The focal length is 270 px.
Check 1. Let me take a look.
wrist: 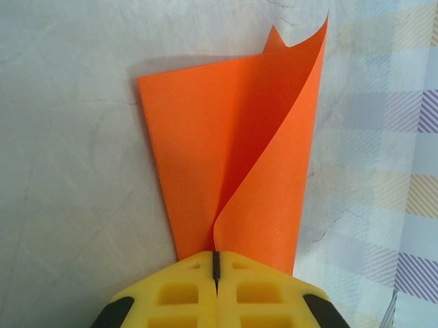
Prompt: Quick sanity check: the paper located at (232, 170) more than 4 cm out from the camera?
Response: Yes

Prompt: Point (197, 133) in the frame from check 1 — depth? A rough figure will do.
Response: ~8 cm

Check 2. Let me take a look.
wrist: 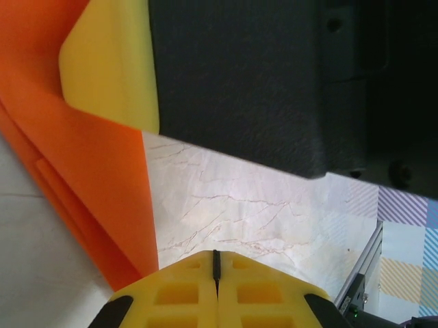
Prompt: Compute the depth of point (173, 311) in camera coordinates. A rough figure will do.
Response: ~6 cm

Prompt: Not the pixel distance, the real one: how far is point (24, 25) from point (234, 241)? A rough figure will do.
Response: ~13 cm

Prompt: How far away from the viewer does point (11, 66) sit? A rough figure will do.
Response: ~7 cm

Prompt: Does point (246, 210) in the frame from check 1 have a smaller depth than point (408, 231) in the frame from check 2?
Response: Yes

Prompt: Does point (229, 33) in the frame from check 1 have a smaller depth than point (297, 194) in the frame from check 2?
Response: Yes

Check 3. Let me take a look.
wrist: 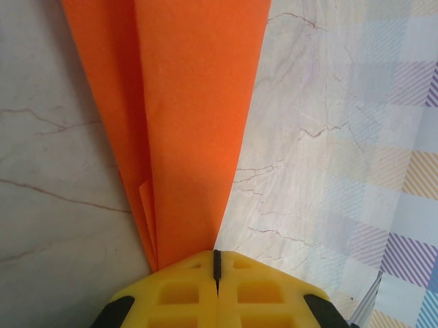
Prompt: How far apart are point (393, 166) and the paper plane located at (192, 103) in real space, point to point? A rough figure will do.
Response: ~37 cm

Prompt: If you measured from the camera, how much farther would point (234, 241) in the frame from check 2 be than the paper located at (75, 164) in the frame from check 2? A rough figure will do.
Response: ~7 cm

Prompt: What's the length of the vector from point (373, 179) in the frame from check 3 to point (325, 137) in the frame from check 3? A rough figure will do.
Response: ~16 cm

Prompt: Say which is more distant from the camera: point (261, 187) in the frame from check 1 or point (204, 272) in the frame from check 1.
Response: Point (261, 187) in the frame from check 1

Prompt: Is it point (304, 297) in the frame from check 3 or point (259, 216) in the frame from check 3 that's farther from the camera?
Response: Point (259, 216) in the frame from check 3

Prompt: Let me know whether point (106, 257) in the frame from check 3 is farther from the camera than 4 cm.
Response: Yes

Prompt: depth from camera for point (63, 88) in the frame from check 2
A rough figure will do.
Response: ~7 cm

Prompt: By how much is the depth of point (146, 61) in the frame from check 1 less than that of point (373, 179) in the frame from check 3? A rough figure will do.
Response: 21 cm

